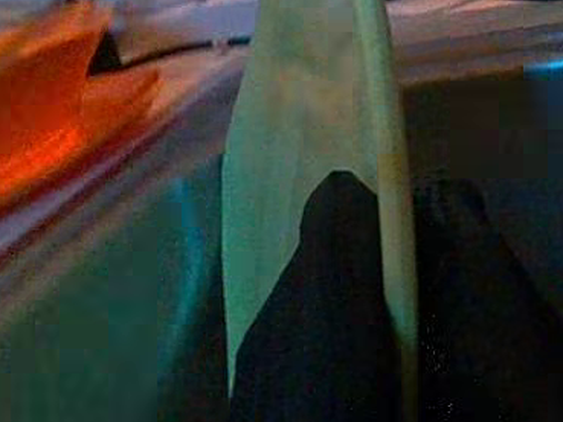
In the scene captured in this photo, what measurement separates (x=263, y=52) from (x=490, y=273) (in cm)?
12.4

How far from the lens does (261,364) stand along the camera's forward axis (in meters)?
0.065

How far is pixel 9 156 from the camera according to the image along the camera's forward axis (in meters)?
0.305

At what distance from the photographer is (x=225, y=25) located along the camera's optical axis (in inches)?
16.31

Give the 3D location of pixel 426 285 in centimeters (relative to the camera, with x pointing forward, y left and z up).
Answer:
(7.0, -1.7, -0.9)

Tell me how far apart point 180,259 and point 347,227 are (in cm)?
20.6

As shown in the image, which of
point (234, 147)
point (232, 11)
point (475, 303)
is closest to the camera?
point (475, 303)

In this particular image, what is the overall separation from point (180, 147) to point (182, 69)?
0.134m

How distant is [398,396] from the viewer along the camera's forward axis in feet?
0.211

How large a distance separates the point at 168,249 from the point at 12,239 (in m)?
0.060

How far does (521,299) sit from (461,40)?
0.851 feet

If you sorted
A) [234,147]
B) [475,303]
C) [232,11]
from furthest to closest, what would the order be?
1. [232,11]
2. [234,147]
3. [475,303]

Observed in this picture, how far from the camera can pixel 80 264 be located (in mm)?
242

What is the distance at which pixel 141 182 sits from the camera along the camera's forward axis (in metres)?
0.274

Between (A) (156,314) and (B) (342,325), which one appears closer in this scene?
(B) (342,325)

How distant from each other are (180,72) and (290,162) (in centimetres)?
26.5

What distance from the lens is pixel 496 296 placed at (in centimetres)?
6.4

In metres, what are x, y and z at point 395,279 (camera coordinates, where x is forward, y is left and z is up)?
(0.069, -0.013, -0.008)

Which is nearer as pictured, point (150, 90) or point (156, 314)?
point (156, 314)

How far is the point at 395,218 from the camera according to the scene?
0.073 m

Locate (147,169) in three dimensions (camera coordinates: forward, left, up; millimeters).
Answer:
(283, 59, 19)

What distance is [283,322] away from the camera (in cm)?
6.7

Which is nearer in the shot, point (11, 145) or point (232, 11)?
point (11, 145)
